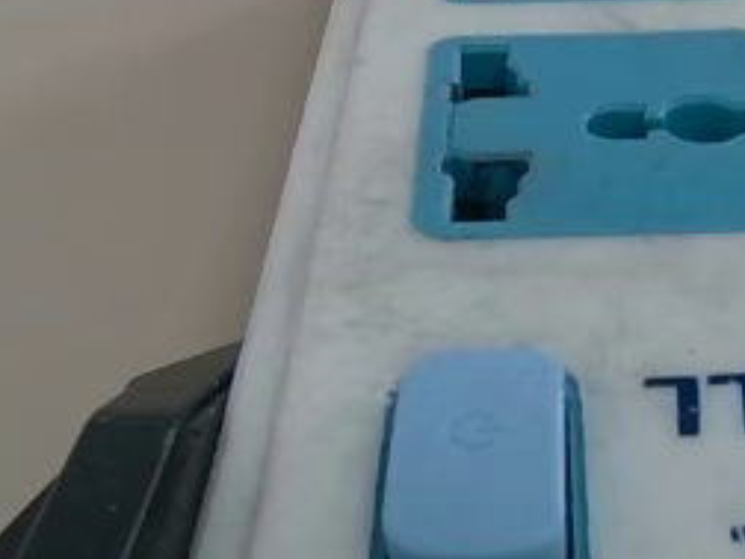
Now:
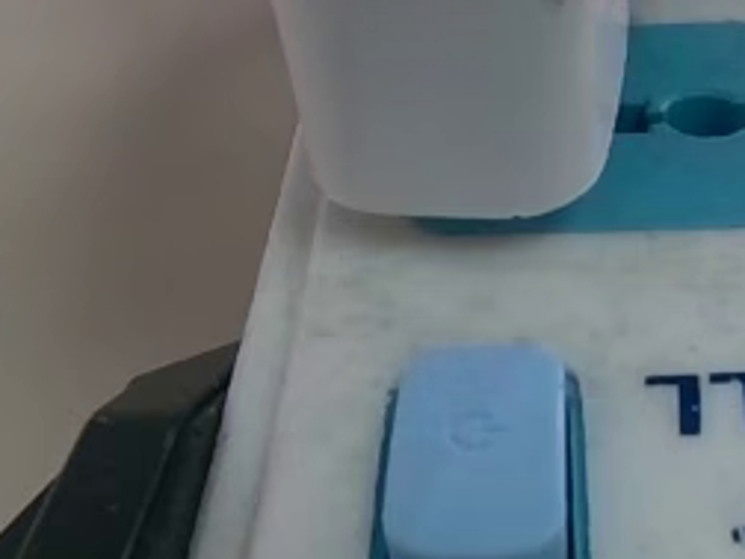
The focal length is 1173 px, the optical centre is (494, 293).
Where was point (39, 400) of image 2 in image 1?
hidden
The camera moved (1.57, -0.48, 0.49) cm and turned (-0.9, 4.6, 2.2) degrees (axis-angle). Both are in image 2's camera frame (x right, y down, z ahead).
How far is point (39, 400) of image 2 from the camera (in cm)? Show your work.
In image 1: hidden, so can't triangulate
Depth ≈ 12.0 cm
